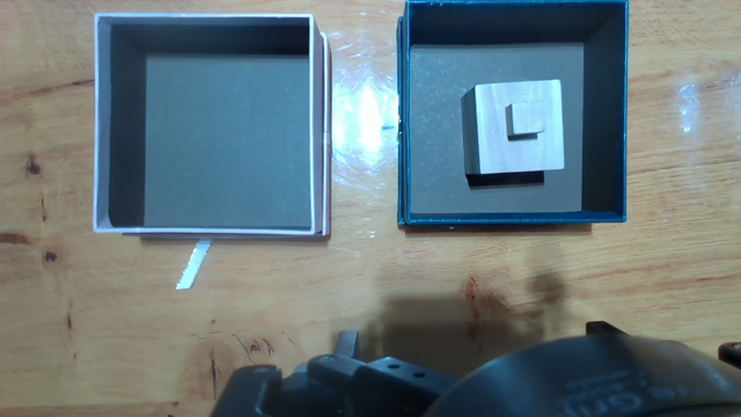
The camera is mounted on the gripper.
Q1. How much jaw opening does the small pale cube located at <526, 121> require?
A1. 0.023 meters.

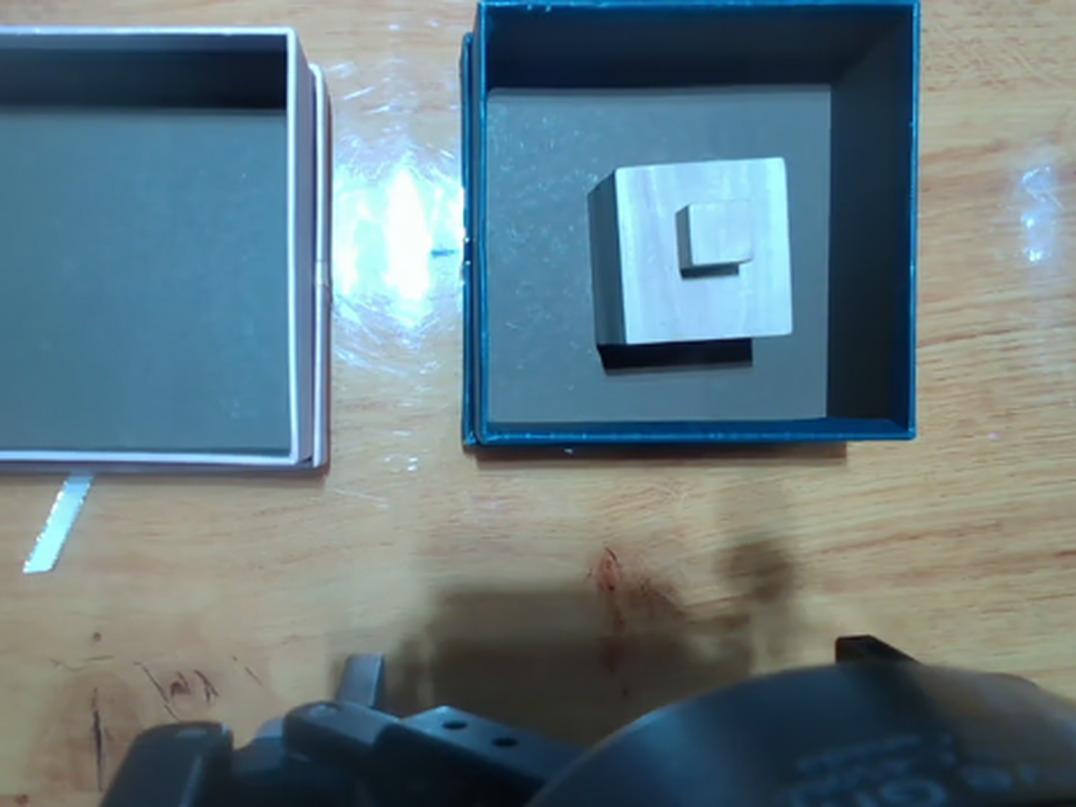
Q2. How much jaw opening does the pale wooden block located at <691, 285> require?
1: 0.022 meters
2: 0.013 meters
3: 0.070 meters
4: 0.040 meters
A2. 3

